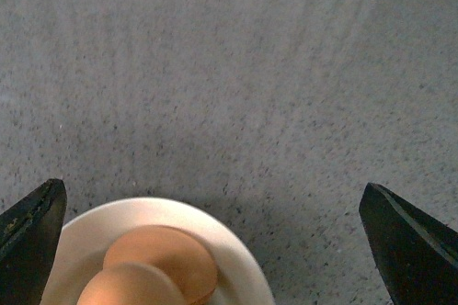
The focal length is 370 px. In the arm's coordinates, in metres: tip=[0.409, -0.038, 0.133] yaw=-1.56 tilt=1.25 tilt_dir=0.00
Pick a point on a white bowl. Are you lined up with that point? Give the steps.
White bowl: at (243, 294)
Spot straight below the gripper: (186, 288)
Gap right in the image ≈ 0.027 m
Gap up in the image ≈ 0.000 m
Image right, in the arm's axes = (cos(yaw), sin(yaw)) = (cos(-1.56), sin(-1.56)) = (0.011, -1.000)
Image up, in the arm's axes = (-sin(yaw), cos(yaw)) = (1.000, 0.011)
Move = gap right · image right + gap up · image up = 0.027 · (0.011, -1.000) + 0.000 · (1.000, 0.011) = (0.000, -0.027) m
Target = tip + move = (0.409, -0.038) + (0.000, -0.027) = (0.409, -0.065) m
Length of the move = √(0.000² + (-0.027)²) = 0.027 m
Lined up (within 0.02 m)? 0.027 ≥ 0.02, so no
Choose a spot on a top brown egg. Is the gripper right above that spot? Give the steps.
Top brown egg: at (165, 248)
Spot straight below the gripper: (186, 288)
Gap right in the image ≈ -0.010 m
Gap up in the image ≈ 0.017 m
Image right, in the arm's axes = (cos(yaw), sin(yaw)) = (cos(-1.56), sin(-1.56)) = (0.011, -1.000)
Image up, in the arm's axes = (-sin(yaw), cos(yaw)) = (1.000, 0.011)
Move = gap right · image right + gap up · image up = -0.010 · (0.011, -1.000) + 0.017 · (1.000, 0.011) = (0.017, 0.010) m
Target = tip + move = (0.409, -0.038) + (0.017, 0.010) = (0.426, -0.028) m
Length of the move = √(0.017² + 0.010²) = 0.01972 m
Lined up (within 0.02 m)? 0.01972 < 0.02, so yes
